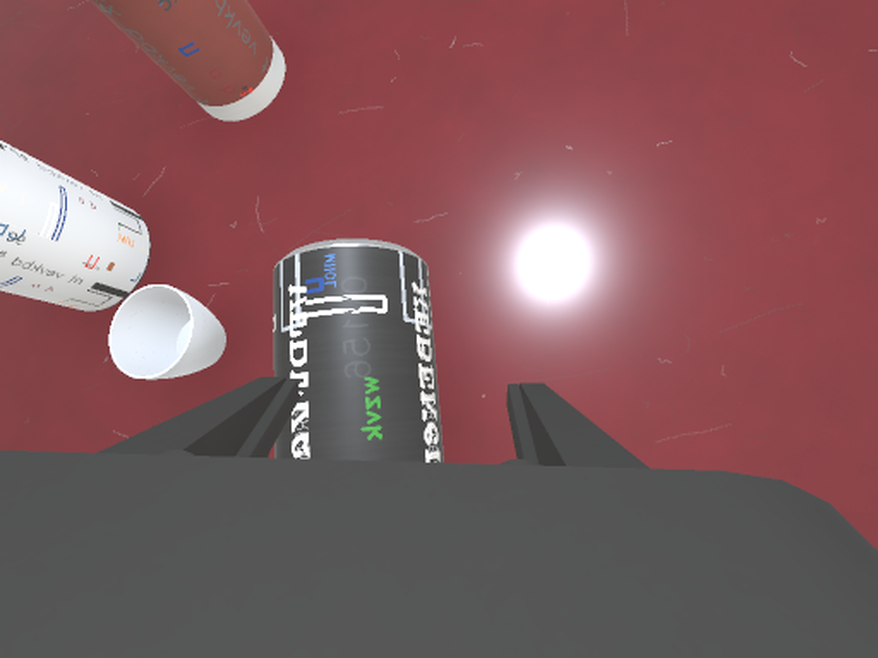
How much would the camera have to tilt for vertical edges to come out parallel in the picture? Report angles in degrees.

74°

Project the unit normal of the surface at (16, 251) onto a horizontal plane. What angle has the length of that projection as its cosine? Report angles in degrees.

0°

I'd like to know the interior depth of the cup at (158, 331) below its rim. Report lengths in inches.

1.4 inches

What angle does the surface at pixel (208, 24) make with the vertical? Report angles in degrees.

0°

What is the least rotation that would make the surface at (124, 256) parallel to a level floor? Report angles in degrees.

90°

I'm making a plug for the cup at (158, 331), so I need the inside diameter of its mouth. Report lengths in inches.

1.9 inches

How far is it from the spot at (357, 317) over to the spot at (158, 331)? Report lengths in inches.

6.2 inches

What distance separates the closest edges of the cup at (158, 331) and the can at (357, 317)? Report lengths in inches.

2.0 inches

